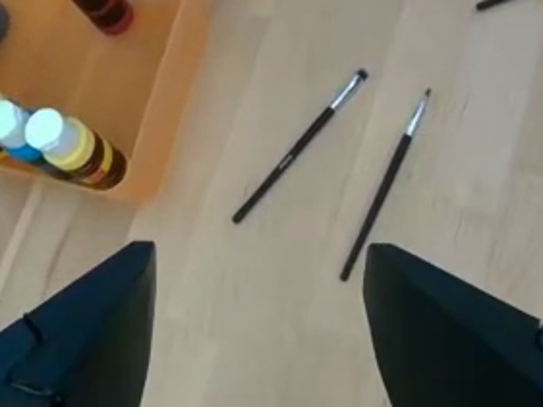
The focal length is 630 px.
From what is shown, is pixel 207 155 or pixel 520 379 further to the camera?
pixel 207 155

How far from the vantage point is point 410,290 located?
0.090 m

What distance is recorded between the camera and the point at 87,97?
19.19 inches

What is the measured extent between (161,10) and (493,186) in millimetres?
281

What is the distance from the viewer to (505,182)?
1.344 ft

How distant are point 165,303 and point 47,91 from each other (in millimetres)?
206

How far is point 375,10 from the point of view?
455 millimetres

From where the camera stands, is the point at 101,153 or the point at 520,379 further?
the point at 101,153

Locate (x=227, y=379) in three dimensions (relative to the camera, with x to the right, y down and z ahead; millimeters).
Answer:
(-30, 114, 415)

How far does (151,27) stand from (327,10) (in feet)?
0.461

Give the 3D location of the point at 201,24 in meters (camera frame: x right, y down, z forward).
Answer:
(-0.053, -0.135, 0.459)

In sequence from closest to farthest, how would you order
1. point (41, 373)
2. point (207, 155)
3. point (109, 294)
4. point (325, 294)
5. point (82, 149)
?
1. point (41, 373)
2. point (109, 294)
3. point (82, 149)
4. point (325, 294)
5. point (207, 155)

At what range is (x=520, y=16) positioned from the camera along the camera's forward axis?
0.432 m

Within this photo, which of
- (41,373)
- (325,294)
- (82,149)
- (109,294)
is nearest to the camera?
(41,373)

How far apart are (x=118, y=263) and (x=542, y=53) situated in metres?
0.401

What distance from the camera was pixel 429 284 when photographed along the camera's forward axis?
0.091 m

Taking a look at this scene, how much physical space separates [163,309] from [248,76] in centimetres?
18.0

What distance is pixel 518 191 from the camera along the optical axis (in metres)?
0.407

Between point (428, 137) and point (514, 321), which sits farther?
point (428, 137)

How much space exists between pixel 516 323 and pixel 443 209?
343 millimetres

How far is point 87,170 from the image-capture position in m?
0.406

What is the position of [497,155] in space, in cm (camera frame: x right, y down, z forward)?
(14.2, -3.2, 41.5)

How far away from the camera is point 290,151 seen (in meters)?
0.442
